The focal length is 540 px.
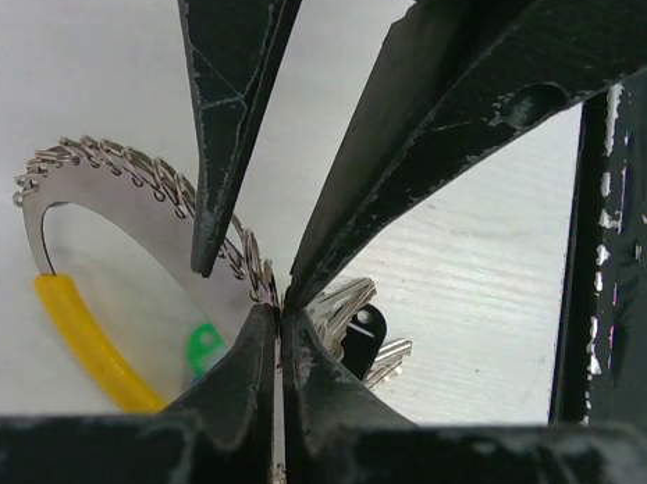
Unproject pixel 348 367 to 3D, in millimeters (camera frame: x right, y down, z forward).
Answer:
(10, 49, 214)

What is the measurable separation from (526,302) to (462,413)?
56mm

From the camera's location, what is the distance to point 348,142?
124 millimetres

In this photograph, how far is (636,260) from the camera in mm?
251

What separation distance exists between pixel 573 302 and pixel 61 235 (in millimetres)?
219

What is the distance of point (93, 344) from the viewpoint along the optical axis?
19.9 cm

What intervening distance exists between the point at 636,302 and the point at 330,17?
0.19 meters

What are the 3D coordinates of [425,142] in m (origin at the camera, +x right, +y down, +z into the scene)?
(0.016, -0.016, 0.087)

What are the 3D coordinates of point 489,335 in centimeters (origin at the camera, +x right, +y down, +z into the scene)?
(7.0, 4.0, 23.4)

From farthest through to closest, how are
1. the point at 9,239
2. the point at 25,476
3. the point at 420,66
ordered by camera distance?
the point at 9,239 → the point at 420,66 → the point at 25,476

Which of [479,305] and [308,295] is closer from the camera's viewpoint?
[308,295]

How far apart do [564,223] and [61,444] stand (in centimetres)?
25.3

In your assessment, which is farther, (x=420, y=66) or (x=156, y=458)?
(x=420, y=66)

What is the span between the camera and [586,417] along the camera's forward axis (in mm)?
233

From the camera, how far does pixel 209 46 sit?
78 millimetres

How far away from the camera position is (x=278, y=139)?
0.23 meters

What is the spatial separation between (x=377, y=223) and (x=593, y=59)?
0.05 meters

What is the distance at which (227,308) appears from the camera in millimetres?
158

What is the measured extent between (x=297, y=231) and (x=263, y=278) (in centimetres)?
7.9

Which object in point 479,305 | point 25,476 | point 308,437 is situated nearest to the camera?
point 25,476

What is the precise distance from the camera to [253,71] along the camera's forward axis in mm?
81

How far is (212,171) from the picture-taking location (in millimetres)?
99

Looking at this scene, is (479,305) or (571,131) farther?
(571,131)
